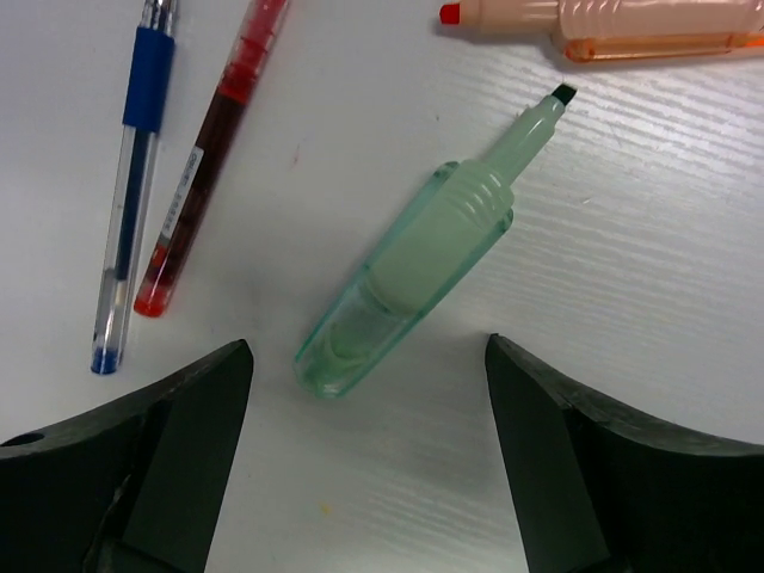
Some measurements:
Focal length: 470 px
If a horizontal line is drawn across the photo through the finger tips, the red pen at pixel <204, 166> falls above it.
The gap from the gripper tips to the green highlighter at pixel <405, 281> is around 2.7 cm.
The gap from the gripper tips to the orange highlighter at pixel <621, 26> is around 11.3 cm.
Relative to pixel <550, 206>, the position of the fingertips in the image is lower.
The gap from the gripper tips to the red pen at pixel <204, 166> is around 7.6 cm.
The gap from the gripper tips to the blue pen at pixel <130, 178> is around 9.5 cm.
